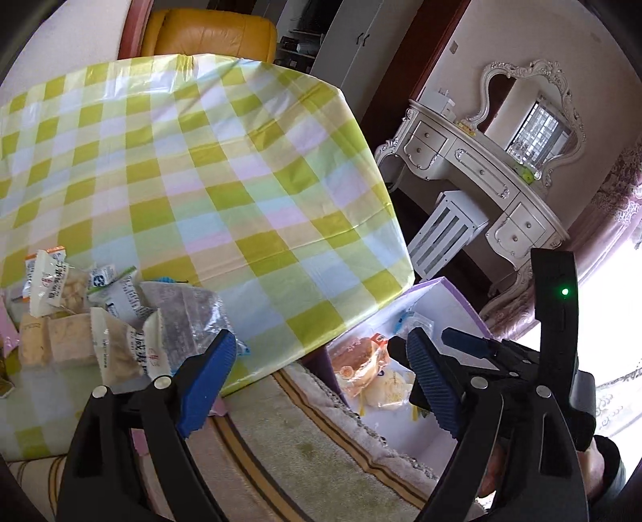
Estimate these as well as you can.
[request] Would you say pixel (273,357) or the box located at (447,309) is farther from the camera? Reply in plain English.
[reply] I'd go with the box located at (447,309).
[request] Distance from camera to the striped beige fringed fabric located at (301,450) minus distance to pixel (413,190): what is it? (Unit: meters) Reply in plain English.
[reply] Roughly -1.679 m.
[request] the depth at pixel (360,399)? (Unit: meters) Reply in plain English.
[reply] Roughly 0.324 m.
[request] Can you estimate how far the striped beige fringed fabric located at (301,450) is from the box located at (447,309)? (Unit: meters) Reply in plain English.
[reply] 0.401 m
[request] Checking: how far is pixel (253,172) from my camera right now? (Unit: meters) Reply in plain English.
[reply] It's 0.361 m away.
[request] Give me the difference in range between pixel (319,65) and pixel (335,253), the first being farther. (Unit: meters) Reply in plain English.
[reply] By about 1.390 m.
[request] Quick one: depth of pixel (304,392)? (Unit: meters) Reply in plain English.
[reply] Roughly 0.193 m.
